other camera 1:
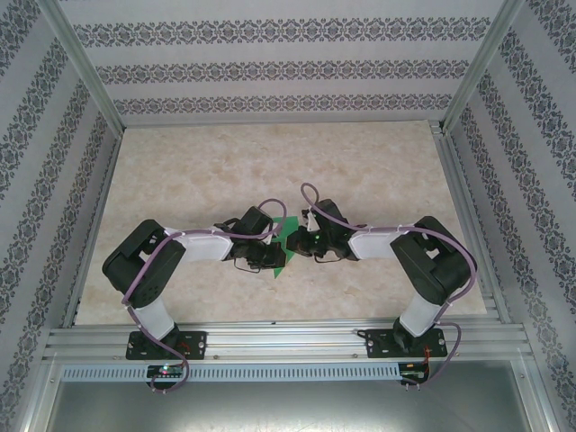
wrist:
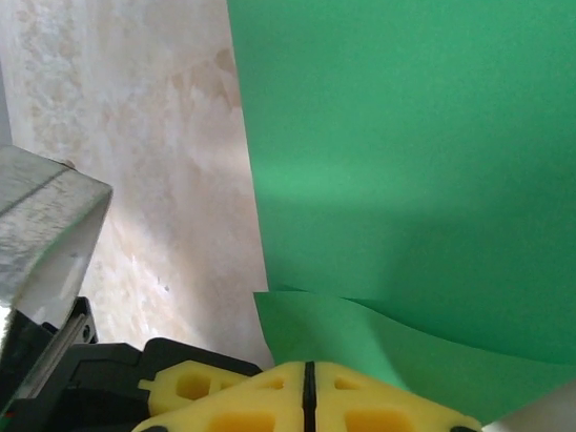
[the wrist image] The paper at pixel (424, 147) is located 2 inches from the end effector's fingertips.
